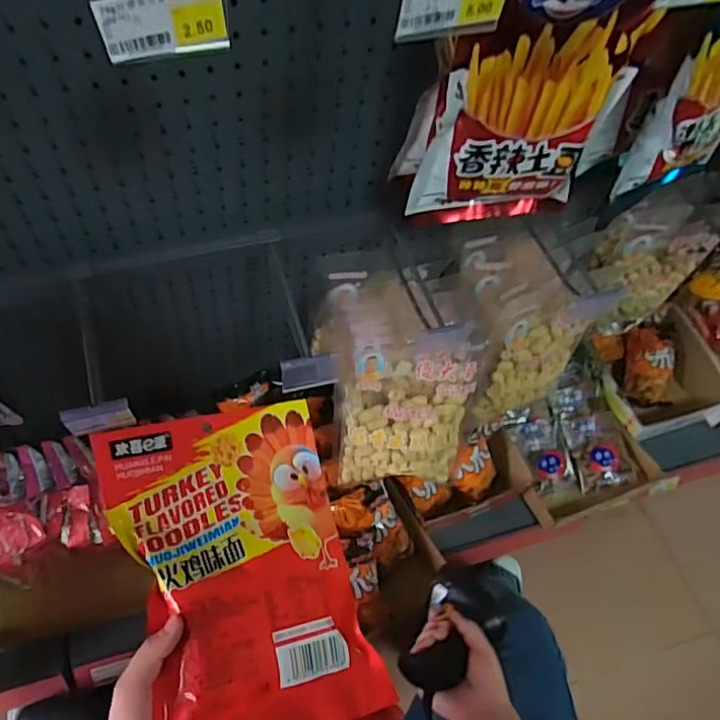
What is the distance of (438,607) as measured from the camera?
1.967 feet

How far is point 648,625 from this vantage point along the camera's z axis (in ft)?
3.795

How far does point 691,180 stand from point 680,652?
33.68 inches

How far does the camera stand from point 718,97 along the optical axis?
2.104 ft

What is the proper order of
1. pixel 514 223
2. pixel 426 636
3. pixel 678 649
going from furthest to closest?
pixel 678 649
pixel 514 223
pixel 426 636

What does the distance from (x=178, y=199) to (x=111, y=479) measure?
1.142 ft

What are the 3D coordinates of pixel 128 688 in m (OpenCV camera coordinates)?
(-0.144, 0.204, 0.324)

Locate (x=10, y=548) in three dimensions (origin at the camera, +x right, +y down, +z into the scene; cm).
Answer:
(-47.5, 25.6, 72.1)

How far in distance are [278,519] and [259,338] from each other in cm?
45.9

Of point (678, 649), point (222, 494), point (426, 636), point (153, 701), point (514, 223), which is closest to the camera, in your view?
point (153, 701)

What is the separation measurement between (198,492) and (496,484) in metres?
0.715

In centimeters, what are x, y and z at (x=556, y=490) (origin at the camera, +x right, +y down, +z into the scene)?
(32.1, 22.6, 98.6)

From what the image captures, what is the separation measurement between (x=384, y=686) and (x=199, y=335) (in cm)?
53.5

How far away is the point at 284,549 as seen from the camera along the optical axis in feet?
1.326

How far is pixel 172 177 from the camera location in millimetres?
613

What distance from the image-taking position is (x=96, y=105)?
53.0cm

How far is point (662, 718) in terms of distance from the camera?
1.141 meters

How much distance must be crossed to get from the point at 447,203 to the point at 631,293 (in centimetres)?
40.3

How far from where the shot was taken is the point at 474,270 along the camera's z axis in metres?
0.790

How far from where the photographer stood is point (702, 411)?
1.108 meters

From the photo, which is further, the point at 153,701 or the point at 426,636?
the point at 426,636

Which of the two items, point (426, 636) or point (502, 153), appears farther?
point (502, 153)

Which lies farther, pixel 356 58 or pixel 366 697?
pixel 356 58
